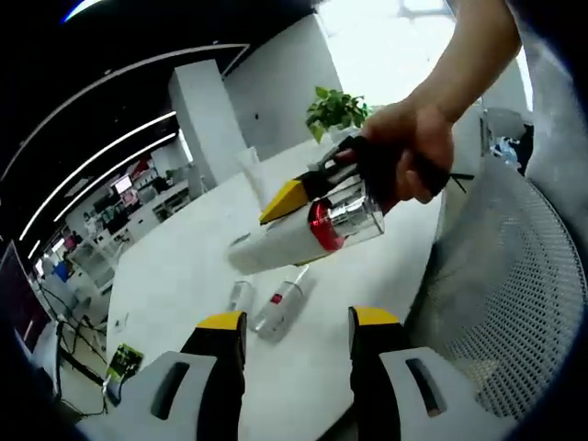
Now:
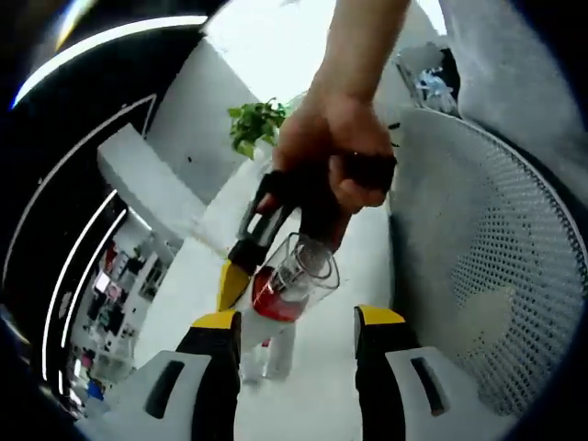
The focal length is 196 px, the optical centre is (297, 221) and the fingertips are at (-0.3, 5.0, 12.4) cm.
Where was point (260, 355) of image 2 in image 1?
[264, 306]
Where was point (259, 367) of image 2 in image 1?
[257, 320]
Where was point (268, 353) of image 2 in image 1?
[273, 310]
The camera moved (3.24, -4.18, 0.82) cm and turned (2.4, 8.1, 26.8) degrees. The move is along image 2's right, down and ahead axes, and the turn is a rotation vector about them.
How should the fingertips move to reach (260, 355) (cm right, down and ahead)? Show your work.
Match in image 1: (264, 306)
Lens distortion: too large to triangulate
Depth ~ 20.7 cm
Right of the camera ~ -4.8 cm
Down from the camera ~ 17.4 cm
Offset = (right, down, depth) - fingertips = (-4.8, 17.4, 20.7) - (-0.3, 5.0, 12.4) = (-4.5, 12.4, 8.3) cm
Between the fingers? no
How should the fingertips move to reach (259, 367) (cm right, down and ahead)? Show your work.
Match in image 1: (257, 320)
Lens distortion: too large to triangulate
Depth ~ 19.5 cm
Right of the camera ~ -4.9 cm
Down from the camera ~ 18.7 cm
Offset = (right, down, depth) - fingertips = (-4.9, 18.7, 19.5) - (-0.3, 5.0, 12.4) = (-4.6, 13.7, 7.1) cm
Between the fingers? no
